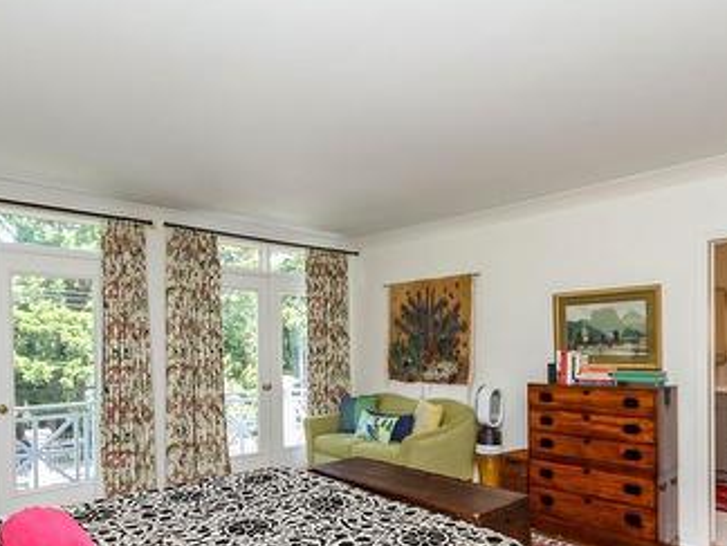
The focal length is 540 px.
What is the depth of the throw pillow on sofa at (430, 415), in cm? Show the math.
Edges: (425, 399), (425, 433)
Actual size ≈ 30.1 cm
Size in pixels = 433 - 399 = 34 px
Distance = focal length * actual size / size in pixels = 540 * 30.1 / 34 = 478.1 cm
